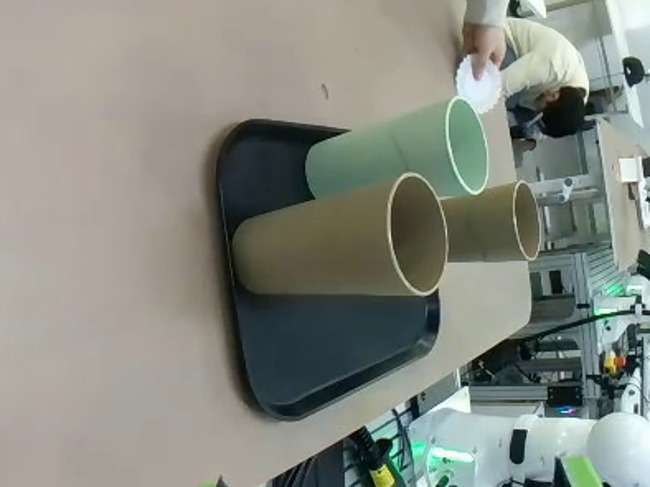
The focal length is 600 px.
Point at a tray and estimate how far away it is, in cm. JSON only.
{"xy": [309, 350], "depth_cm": 54.9}
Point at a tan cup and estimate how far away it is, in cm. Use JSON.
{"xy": [368, 240], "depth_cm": 39.1}
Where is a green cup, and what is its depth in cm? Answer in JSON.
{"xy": [438, 141], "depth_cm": 47.8}
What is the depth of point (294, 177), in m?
0.56
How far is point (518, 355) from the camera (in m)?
2.70
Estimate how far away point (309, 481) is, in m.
0.73
